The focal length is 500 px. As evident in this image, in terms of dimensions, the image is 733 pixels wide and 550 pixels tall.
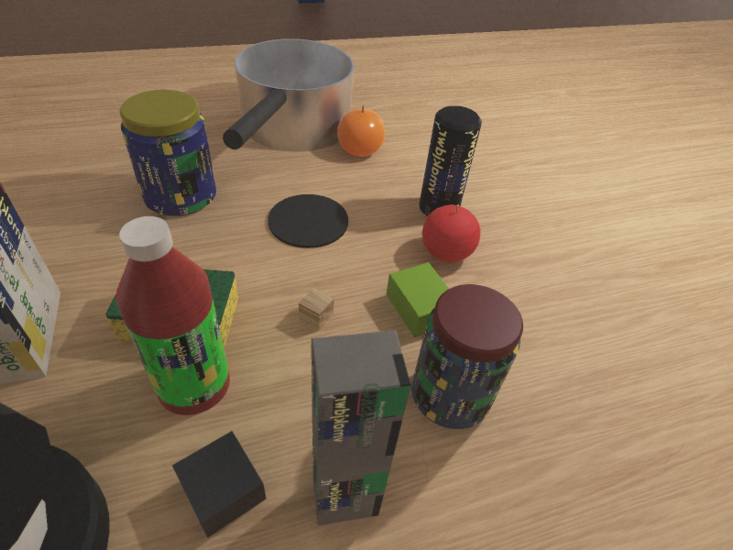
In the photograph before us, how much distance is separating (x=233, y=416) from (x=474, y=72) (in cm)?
80.1

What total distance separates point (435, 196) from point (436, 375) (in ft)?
0.924

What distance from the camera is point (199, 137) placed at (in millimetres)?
565

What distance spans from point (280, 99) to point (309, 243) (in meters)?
0.201

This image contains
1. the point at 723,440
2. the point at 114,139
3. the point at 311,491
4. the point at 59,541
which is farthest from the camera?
the point at 114,139

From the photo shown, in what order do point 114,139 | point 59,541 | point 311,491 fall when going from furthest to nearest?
point 114,139
point 311,491
point 59,541

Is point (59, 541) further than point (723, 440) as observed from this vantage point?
No

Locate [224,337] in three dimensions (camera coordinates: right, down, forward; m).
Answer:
(-0.136, 0.060, 0.479)

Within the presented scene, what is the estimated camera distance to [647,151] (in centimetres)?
80.2

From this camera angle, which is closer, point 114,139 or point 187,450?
point 187,450

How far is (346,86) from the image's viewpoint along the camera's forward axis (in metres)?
0.706

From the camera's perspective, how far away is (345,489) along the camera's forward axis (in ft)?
1.109

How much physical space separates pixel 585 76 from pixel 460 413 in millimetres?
840

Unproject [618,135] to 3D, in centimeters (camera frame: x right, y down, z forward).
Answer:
(41.9, -23.2, 83.3)

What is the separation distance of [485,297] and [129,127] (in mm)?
411

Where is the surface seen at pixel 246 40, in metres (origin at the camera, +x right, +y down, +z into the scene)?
(-0.599, -1.164, 2.496)

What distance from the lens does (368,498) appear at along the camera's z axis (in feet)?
1.170

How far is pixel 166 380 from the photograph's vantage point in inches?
15.58

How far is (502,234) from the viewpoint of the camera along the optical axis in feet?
2.081

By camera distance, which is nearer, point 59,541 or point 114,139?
point 59,541

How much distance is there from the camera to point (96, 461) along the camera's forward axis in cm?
40.2

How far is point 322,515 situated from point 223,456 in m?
0.086

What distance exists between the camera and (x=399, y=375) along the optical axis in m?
0.256
